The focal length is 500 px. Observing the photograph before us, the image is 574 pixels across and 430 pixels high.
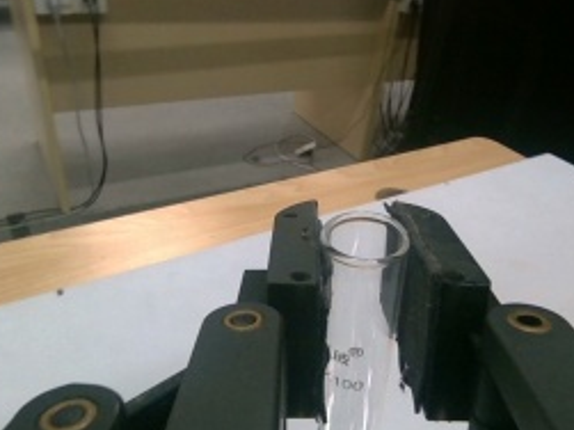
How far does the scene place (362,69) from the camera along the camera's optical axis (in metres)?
1.893

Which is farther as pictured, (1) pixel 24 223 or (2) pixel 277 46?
(2) pixel 277 46

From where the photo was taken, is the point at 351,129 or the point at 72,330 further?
the point at 351,129

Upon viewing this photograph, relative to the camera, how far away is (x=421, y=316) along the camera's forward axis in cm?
8.2

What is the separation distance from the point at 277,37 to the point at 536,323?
5.578 ft

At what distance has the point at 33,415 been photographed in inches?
2.29

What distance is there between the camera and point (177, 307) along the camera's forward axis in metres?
0.353

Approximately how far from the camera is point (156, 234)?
0.456 m

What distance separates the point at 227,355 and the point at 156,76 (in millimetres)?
1586

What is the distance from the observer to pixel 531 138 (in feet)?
4.474

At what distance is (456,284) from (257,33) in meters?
1.656

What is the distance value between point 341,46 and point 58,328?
64.88 inches

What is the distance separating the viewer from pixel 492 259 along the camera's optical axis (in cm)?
43.4

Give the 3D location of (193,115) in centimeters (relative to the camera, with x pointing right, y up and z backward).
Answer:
(-43.5, 46.3, -236.1)

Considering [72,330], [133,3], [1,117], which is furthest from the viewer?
[1,117]

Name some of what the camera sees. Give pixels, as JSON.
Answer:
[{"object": "clear tube", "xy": [351, 341]}]

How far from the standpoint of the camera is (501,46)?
1384 mm

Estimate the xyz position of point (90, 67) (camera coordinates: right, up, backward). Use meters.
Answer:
(-0.551, 0.414, -1.431)
